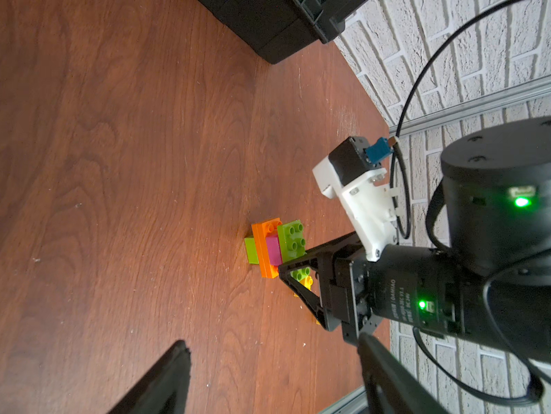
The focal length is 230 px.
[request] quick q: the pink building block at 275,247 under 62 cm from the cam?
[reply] Yes
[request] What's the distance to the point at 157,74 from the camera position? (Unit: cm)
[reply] I'd say 24.3 cm.
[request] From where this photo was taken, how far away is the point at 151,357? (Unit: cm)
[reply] Approximately 21.1 cm.
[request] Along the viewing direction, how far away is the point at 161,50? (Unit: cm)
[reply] It's about 24.8 cm away.
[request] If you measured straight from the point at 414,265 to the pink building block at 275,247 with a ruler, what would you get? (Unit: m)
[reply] roughly 0.142 m
